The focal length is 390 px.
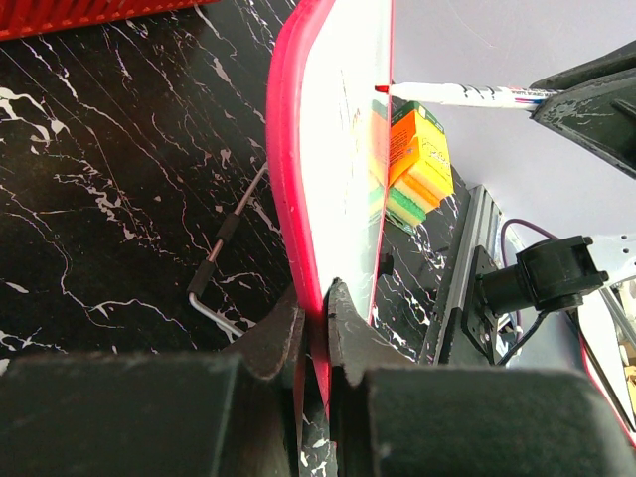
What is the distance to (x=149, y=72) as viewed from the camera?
1.029 feet

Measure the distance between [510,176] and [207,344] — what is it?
0.72m

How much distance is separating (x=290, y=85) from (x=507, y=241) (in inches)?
31.17

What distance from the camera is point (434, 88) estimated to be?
18.9 cm

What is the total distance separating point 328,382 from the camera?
0.392ft

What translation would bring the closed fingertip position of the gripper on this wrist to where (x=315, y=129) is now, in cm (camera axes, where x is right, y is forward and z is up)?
(0.1, -4.7, 4.9)

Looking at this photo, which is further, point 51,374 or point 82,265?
point 82,265

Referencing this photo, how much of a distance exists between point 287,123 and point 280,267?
0.849 feet

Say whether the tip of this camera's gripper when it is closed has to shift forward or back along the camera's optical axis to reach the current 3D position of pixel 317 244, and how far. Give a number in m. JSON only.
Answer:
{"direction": "back", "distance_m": 0.037}

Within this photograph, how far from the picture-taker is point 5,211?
0.21 m

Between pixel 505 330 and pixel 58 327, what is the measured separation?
0.57 metres

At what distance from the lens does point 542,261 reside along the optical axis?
490mm

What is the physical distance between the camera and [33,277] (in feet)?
0.67

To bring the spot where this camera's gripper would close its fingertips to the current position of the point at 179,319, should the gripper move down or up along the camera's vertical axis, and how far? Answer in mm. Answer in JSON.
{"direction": "down", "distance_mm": 31}

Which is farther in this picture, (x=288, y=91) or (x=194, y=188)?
(x=194, y=188)

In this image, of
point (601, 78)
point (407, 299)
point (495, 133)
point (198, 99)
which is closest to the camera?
point (601, 78)

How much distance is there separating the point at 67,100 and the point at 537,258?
52.1 cm

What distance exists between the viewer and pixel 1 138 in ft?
0.72

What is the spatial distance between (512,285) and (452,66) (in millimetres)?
412

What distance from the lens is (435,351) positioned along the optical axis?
0.45 m

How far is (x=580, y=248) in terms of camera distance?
47.4 cm

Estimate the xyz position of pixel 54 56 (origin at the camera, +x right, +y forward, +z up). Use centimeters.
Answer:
(-18.1, 26.2, 12.7)

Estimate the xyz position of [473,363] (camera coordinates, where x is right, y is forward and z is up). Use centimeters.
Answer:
(19.2, 48.0, -15.1)

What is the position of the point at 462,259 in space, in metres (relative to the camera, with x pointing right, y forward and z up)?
(0.220, 0.595, -0.027)

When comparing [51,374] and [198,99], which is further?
[198,99]

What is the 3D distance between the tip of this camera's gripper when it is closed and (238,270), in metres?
0.16

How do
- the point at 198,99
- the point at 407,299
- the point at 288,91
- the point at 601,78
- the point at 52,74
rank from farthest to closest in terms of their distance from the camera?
the point at 407,299 → the point at 198,99 → the point at 52,74 → the point at 601,78 → the point at 288,91
